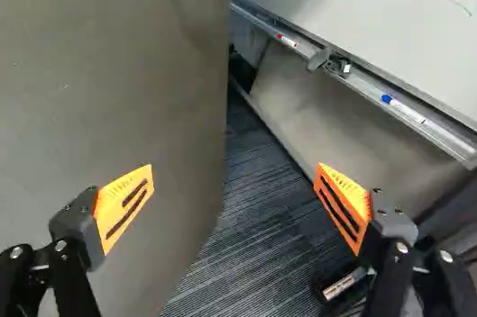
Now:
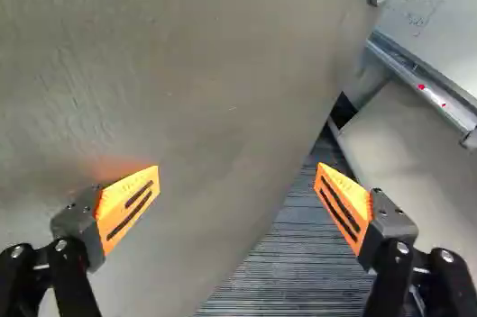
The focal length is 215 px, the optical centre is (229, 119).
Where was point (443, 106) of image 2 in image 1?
[294, 46]
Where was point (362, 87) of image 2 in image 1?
[255, 51]
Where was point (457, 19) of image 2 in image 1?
out of view
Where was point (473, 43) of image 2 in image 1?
out of view
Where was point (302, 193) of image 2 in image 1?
[228, 155]
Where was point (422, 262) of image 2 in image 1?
on the gripper
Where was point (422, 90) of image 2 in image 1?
[280, 38]
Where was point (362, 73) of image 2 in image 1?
[253, 40]
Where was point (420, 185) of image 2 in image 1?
[308, 114]
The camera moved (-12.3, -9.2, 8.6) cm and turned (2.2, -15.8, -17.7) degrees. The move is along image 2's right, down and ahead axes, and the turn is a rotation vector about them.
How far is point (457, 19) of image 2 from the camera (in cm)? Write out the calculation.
In image 1: out of view, so can't triangulate
Depth by eye ≈ 68.9 cm
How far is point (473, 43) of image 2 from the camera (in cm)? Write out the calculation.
In image 1: out of view, so can't triangulate
Depth by eye ≈ 63.9 cm
